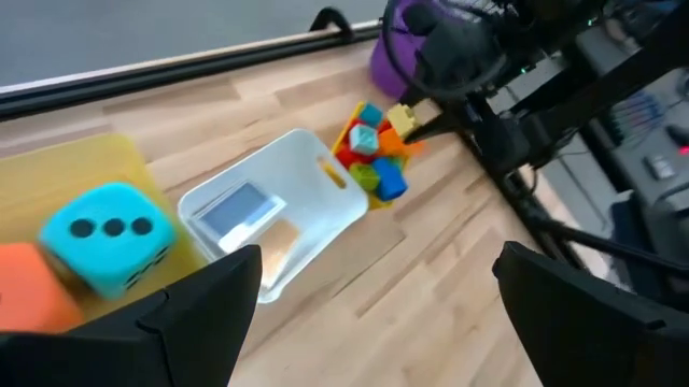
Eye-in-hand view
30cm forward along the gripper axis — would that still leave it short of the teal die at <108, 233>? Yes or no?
no

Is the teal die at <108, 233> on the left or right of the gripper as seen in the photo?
left

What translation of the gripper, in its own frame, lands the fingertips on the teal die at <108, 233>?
left: 21.6cm / down: 7.6cm / forward: 17.0cm

